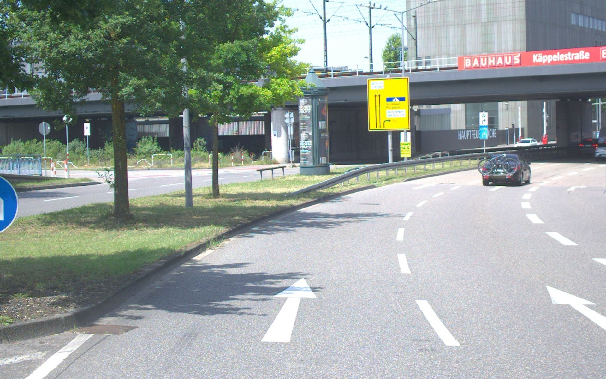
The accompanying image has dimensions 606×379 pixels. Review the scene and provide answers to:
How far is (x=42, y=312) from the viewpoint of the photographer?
9911 millimetres

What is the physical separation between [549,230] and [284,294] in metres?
13.0

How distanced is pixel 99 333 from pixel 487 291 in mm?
5517

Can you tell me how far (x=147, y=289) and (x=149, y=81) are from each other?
8.13 metres

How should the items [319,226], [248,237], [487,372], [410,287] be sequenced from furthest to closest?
[319,226]
[248,237]
[410,287]
[487,372]

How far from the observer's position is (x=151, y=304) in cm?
1173

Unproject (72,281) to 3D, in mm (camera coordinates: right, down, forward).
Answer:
(-2661, 1107, 12574)

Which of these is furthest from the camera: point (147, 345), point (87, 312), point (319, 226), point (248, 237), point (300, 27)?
point (300, 27)

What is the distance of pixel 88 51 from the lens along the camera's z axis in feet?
63.6

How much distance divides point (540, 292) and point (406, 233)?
376 inches

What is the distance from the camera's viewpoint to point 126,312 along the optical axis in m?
11.3

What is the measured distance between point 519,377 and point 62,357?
11.7 ft

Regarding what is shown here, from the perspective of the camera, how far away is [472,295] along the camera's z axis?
43.0 feet

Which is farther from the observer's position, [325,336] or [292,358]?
[325,336]

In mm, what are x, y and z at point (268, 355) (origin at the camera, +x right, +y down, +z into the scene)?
(-264, 1374, 8808)

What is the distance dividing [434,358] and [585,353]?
4.48 feet

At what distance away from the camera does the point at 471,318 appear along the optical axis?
36.5 feet

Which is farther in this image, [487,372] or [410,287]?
[410,287]

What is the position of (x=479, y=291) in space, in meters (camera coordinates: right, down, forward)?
(2.22, 1.31, 13.47)

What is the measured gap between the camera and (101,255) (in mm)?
16284

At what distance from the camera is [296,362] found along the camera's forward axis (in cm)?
858

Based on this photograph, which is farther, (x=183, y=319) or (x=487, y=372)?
(x=183, y=319)

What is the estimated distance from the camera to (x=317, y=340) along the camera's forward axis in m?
9.52
